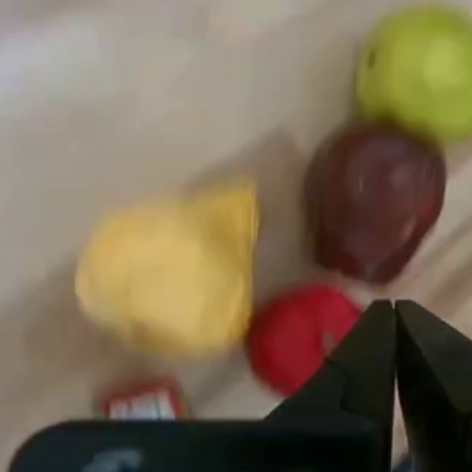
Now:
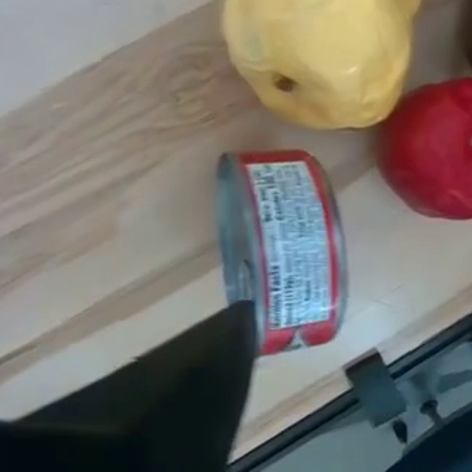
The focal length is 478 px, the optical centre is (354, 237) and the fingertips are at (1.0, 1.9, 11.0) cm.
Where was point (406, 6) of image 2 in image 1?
[236, 249]
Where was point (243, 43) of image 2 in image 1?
[94, 305]
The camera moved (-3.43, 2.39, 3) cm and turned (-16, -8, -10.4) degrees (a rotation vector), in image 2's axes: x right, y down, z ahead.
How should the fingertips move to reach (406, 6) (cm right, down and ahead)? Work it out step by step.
Same point in image 1: (236, 249)
Lens distortion: small
Corrected for the turn = (236, 249) rotated by (16, 8, 10.4) degrees = (314, 99)
Parallax in y = 99 - 6 = 93 px
Pixels from centre = 99 - 237 = -138 px
Depth = (focal length * move down - pixels from centre * move ahead) / parallax = (478 * 2.39 - (-138) * 3) / 93 = (1142.42 - (-414)) / 93 = 1556.42 / 93 = 16.7 cm
Right of the camera = (x - centre x) * depth / focal length = (406 - 354) * 16.7 / 478 = 1.8 cm
Down from the camera = (y - centre y) * depth / focal length = (6 - 237) * 16.7 / 478 = -8.1 cm
Offset = (right, down, depth) - fingertips = (1.8, -8.1, 16.7) - (1.0, 1.9, 11.0) = (0.8, -10.0, 5.7) cm
If I closed now, would that point be between the fingertips? no
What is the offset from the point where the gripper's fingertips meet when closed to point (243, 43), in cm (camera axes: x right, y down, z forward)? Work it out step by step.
Same point in image 1: (94, 305)
Lens distortion: small
Corrected for the turn = (94, 305) rotated by (16, 8, 10.4) degrees = (177, 131)
Parallax in y = 131 - 43 = 88 px
Pixels from centre = 131 - 237 = -106 px
Depth = (focal length * move down - pixels from centre * move ahead) / parallax = (478 * 2.39 - (-106) * 3) / 88 = (1142.42 - (-318)) / 88 = 1460.42 / 88 = 16.6 cm
Right of the camera = (x - centre x) * depth / focal length = (243 - 354) * 16.6 / 478 = -3.9 cm
Down from the camera = (y - centre y) * depth / focal length = (43 - 237) * 16.6 / 478 = -6.7 cm
Offset = (right, down, depth) - fingertips = (-3.9, -6.7, 16.6) - (1.0, 1.9, 11.0) = (-4.9, -8.6, 5.6) cm
If I closed now, would that point be between the fingertips? no
